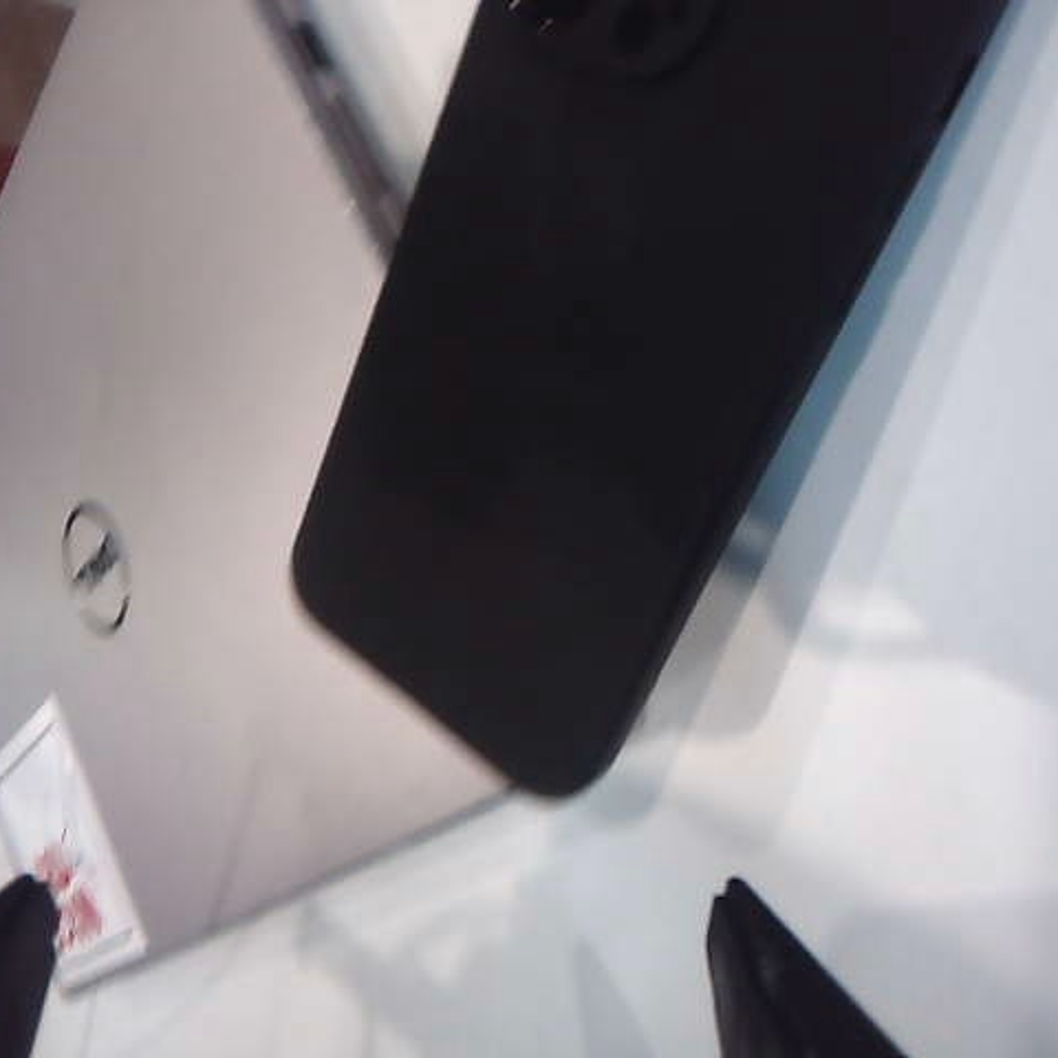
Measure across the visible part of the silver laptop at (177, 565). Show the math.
Actual size ≈ 24.4 cm
Opposite edges: (61, 53), (255, 909)
Size in pixels = √((255 − 61)² + (909 − 53)²) = 878 px
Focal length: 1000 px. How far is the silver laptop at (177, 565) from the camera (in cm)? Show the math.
Distance = focal length × actual size / size in pixels = 1000 × 24.4 / 878 = 27.8 cm
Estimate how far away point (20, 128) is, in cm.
146.6
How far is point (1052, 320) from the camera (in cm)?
14.1
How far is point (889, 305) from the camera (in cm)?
15.6
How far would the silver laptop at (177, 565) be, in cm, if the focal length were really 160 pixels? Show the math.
Distance = focal length × actual size / size in pixels = 160 × 24.4 / 878 = 4.4 cm
